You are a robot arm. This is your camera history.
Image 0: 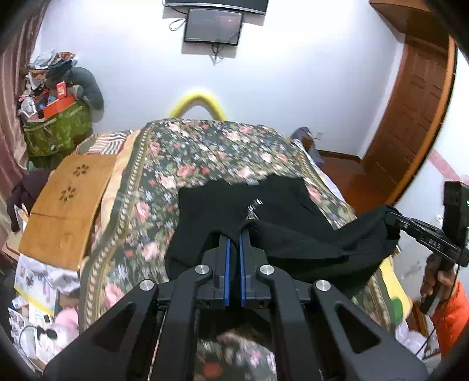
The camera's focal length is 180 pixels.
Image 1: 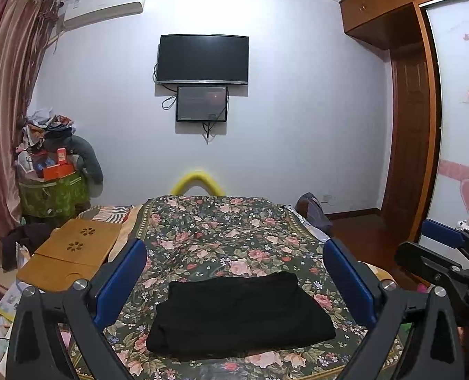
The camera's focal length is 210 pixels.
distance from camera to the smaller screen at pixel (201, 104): 1.5 metres
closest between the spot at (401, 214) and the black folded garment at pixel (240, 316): the black folded garment at pixel (240, 316)
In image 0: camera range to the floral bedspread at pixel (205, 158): 0.6 metres
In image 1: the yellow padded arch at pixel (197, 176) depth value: 1.7 metres
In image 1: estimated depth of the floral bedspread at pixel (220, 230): 0.9 metres
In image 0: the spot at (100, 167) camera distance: 0.6 metres
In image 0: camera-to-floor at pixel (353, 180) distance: 1.7 metres
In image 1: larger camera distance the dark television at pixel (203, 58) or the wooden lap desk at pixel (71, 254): the dark television
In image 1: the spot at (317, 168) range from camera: 1.9 metres
